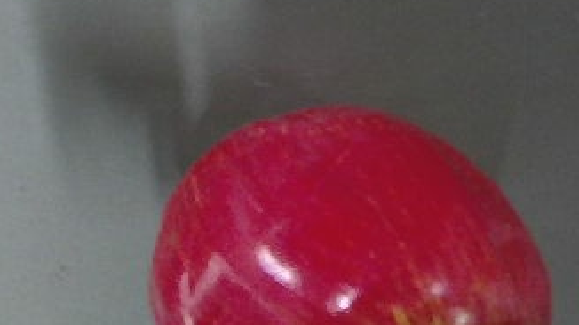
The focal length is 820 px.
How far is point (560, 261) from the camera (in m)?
0.21
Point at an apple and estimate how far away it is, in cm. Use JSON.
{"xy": [350, 285], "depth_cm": 14.1}
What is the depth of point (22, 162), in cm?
20.0
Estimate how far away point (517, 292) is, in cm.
14.9
